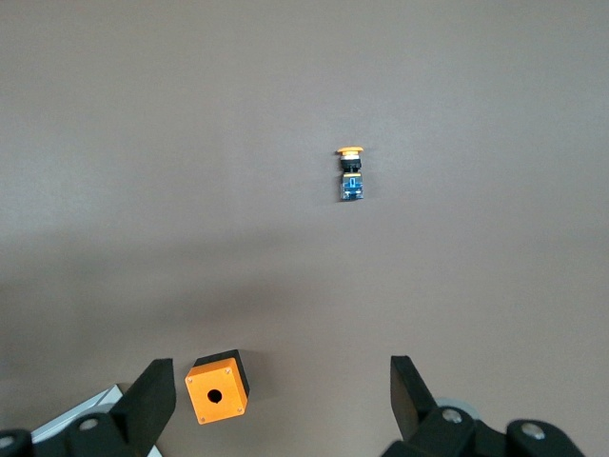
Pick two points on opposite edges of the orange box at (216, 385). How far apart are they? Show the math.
Real span ≈ 9.4 cm
Opposite edges: (209, 357), (225, 419)
Span in pixels = √((225 − 209)² + (419 − 357)²) = 64 px
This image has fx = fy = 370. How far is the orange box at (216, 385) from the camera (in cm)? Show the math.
Depth = focal length × real span / span in pixels = 370 × 9.4 / 64 = 54.3 cm
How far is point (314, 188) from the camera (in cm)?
57.3
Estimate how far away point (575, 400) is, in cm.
61.6
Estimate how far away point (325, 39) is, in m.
0.55
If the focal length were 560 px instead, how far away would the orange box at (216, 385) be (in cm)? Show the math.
Depth = focal length × real span / span in pixels = 560 × 9.4 / 64 = 82.2 cm
